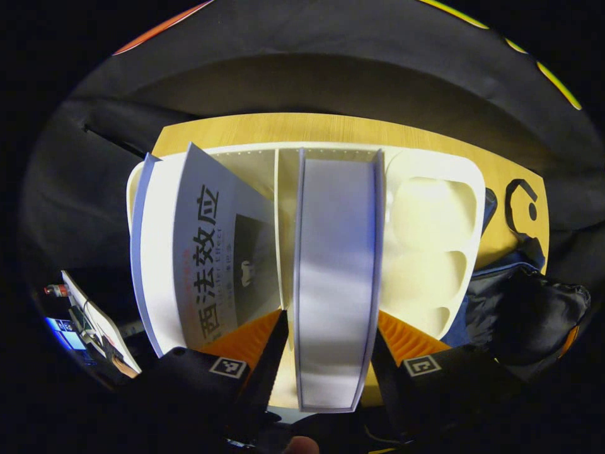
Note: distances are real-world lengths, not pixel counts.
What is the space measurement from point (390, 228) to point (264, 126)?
332mm

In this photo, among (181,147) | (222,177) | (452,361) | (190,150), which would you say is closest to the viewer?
(452,361)

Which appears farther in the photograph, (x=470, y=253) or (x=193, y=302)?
(x=470, y=253)

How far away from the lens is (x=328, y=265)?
0.313 ft

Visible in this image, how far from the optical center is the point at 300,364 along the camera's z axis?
0.300ft

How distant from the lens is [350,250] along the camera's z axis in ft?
0.31

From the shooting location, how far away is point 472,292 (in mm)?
239

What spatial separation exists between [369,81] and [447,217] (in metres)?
0.23

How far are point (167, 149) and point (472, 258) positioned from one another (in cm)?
57.9

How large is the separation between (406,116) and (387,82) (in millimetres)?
108

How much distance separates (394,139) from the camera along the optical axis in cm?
31.2

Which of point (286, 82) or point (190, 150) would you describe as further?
point (286, 82)

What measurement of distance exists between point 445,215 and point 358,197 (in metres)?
0.09

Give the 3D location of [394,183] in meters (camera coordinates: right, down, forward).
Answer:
(0.061, -0.034, 0.121)

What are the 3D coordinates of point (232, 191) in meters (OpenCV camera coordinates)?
(-0.051, -0.029, 0.137)

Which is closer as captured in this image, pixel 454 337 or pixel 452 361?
pixel 452 361

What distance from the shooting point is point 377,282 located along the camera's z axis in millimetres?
90

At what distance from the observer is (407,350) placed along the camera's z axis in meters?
0.07

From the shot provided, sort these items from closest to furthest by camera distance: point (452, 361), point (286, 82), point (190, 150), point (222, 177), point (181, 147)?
point (452, 361) → point (190, 150) → point (222, 177) → point (286, 82) → point (181, 147)

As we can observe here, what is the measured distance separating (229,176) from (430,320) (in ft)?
0.78

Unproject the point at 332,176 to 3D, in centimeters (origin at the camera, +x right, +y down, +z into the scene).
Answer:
(1.5, -3.0, 10.0)

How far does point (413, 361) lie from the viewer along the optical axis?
2.24 inches

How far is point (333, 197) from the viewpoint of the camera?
99 millimetres
